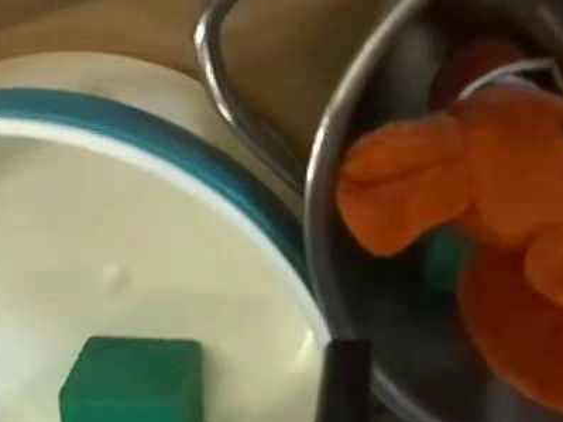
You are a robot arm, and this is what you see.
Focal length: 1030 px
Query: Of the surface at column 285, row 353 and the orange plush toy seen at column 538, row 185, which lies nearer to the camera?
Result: the orange plush toy seen at column 538, row 185
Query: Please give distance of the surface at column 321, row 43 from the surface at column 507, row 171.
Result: 6.5 cm
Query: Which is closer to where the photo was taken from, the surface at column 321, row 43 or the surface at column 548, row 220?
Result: the surface at column 548, row 220
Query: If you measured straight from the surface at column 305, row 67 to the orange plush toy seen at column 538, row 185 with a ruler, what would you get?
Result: 7.1 cm
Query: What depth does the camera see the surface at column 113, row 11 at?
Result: 24.2 cm
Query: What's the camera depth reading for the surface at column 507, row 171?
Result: 18.8 cm
